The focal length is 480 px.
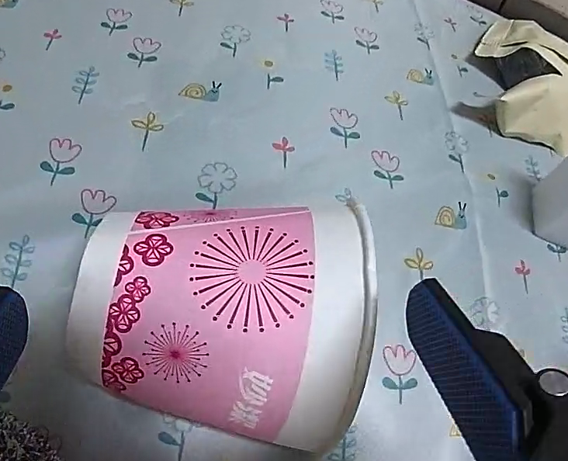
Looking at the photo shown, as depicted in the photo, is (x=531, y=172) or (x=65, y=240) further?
(x=531, y=172)

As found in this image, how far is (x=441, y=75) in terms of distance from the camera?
0.912ft

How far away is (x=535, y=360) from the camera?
20.0 centimetres

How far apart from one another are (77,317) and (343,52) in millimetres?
210

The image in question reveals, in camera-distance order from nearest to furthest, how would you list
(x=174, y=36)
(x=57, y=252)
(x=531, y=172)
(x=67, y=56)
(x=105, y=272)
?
(x=105, y=272) → (x=57, y=252) → (x=67, y=56) → (x=174, y=36) → (x=531, y=172)

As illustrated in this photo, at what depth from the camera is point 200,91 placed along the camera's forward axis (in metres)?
0.222

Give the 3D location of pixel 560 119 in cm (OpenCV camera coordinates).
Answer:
(17.7, -6.1, 26.0)

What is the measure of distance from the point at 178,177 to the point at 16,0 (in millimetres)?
157

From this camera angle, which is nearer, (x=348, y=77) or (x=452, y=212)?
(x=452, y=212)

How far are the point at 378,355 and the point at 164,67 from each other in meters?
0.168

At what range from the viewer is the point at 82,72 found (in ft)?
0.688

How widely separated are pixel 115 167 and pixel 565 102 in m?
0.263

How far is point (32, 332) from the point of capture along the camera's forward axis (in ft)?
0.495

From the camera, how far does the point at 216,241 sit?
0.139m

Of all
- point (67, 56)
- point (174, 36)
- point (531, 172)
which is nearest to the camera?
point (67, 56)

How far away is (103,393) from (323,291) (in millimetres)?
83

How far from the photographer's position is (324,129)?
0.754 ft

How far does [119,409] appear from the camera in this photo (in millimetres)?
149

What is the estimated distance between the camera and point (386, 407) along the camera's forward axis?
0.571 feet

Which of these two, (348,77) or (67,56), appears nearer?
(67,56)

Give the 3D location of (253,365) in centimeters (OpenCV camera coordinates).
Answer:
(-0.7, 3.7, 12.7)

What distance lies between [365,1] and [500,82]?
10.9cm

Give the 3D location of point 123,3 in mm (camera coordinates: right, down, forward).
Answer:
(-90, -129, 241)
